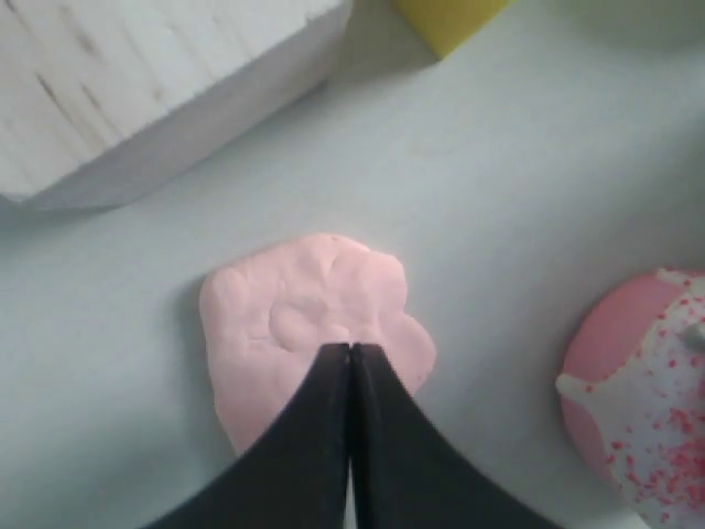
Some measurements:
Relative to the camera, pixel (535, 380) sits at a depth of 15.9 centimeters.
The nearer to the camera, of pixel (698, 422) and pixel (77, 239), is pixel (698, 422).
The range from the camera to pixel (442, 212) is 15.2 centimeters.
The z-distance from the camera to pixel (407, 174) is 15.0 centimeters.
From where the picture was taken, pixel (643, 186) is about 15.8 centimeters away.
